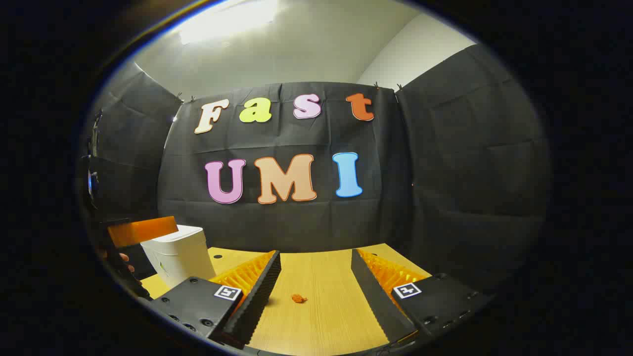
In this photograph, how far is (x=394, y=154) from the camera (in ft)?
3.327

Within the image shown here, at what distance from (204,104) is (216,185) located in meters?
0.829

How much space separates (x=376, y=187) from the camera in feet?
3.230

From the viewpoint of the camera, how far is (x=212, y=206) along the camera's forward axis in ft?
2.969

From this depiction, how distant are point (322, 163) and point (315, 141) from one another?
0.553 ft

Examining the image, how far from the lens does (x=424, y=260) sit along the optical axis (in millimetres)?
885

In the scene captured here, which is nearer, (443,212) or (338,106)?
(443,212)

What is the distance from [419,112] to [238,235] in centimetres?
158.2

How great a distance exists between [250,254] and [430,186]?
125.3 cm

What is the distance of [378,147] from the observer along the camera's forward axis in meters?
0.999

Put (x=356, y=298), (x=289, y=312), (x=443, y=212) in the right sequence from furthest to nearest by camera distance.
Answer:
(x=443, y=212) > (x=356, y=298) > (x=289, y=312)

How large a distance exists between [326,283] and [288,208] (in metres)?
0.533

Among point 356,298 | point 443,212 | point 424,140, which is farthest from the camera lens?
point 424,140

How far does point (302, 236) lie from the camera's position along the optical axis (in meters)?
0.939

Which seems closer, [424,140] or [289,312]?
[289,312]

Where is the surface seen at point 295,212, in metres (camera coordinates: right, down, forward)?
(-0.100, 0.129, 0.941)

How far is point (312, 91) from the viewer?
100.7 centimetres

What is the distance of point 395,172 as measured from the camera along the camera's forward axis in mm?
1006

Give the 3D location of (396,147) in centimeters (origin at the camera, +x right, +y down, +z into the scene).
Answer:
(59.4, -37.4, 102.0)

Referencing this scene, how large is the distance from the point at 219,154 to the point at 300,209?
673mm

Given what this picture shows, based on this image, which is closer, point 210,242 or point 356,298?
point 356,298

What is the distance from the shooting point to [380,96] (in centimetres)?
102.6

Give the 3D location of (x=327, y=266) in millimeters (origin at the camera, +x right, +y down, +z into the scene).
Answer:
(68, 395, 698)
